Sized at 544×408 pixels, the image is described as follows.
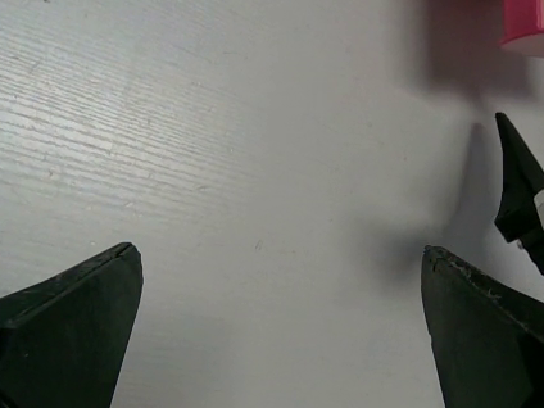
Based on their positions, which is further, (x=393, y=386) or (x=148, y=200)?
(x=393, y=386)

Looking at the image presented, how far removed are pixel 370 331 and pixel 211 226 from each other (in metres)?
0.14

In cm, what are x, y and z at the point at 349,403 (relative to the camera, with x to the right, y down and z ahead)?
(5.3, 13.6, 34.1)

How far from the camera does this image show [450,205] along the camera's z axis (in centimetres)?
39.8

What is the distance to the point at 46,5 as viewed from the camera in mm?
253

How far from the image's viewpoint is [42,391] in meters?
0.10

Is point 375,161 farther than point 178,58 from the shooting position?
Yes

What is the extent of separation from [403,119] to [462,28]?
0.11 m

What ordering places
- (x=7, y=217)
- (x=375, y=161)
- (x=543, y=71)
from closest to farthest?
(x=7, y=217) → (x=375, y=161) → (x=543, y=71)

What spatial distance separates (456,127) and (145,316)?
0.28m

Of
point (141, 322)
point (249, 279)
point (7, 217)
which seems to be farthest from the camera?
point (249, 279)

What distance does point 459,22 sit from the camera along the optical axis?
409 mm

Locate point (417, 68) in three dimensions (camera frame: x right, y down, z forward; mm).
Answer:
(113, -105, 383)

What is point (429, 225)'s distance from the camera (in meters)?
0.39

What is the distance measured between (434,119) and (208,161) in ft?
0.64

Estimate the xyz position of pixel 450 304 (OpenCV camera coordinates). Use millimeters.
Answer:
(42, 24, 117)

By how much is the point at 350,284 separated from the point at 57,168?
0.650ft

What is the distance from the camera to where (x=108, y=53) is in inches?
10.51

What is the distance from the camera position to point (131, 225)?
0.889ft

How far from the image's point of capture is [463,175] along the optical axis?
0.41 m

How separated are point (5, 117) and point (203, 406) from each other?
0.604 feet

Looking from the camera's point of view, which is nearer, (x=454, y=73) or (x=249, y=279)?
(x=249, y=279)

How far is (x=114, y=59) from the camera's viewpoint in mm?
269
